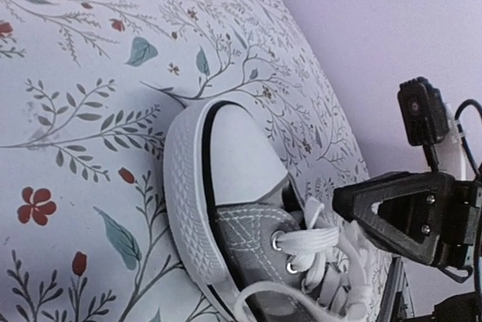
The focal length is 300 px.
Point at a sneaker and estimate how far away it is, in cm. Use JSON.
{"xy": [256, 247], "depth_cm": 12.7}
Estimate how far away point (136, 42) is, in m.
0.177
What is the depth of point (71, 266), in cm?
10.9
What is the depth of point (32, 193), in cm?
10.7
